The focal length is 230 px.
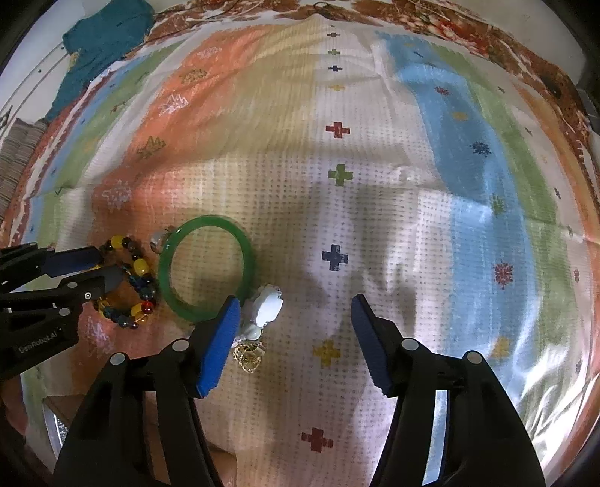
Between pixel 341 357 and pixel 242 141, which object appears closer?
pixel 341 357

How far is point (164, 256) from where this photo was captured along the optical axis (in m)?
0.148

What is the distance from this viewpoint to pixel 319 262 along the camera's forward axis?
5.47 inches

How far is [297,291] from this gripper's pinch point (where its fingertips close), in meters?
0.011

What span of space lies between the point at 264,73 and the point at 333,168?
17.1 centimetres

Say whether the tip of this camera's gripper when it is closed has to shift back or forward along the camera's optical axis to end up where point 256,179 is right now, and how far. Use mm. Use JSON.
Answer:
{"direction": "forward", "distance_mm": 26}

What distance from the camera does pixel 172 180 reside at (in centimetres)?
15.5

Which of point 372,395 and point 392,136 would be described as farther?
point 392,136

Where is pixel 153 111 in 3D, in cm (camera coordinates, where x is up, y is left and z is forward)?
(16.5, 18.0, 20.7)

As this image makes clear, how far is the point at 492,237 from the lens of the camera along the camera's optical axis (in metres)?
0.135

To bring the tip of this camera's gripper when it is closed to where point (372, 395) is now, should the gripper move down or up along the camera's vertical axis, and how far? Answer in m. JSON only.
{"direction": "down", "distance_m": 0.051}

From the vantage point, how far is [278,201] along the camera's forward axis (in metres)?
0.154

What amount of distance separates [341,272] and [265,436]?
118 millimetres

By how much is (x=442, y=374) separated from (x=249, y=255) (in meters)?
0.124

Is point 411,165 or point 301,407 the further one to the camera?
point 411,165

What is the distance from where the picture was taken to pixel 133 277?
14.0 cm

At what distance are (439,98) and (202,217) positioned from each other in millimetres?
281

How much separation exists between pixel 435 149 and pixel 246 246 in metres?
0.174

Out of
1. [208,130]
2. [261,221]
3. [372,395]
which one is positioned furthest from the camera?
[208,130]

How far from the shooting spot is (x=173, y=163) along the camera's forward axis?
0.539ft

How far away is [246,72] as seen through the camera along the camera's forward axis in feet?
0.713

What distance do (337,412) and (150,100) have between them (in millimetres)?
381

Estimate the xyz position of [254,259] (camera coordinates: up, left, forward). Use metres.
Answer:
(-0.009, 0.028, 0.145)

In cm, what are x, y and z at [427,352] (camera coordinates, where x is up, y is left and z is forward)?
(-3.9, -4.7, 6.8)

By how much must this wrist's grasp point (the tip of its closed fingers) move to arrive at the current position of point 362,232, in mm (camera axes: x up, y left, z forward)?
(45, -38, 12)

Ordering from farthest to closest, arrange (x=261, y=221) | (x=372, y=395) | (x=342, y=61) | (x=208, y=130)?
(x=342, y=61)
(x=208, y=130)
(x=261, y=221)
(x=372, y=395)

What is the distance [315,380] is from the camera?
0.378 ft
